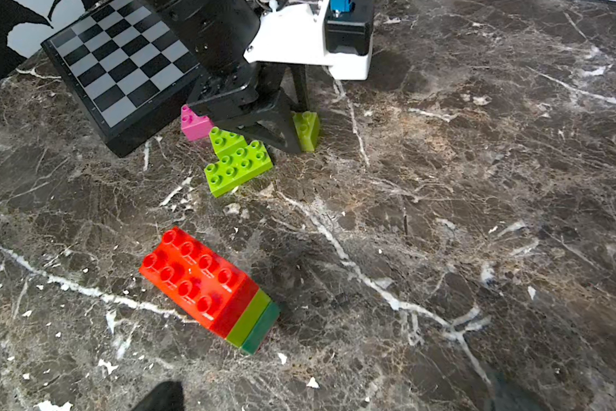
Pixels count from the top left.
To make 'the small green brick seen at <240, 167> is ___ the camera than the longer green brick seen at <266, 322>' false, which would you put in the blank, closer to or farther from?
Closer to

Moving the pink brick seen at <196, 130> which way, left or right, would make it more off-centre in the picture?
Left

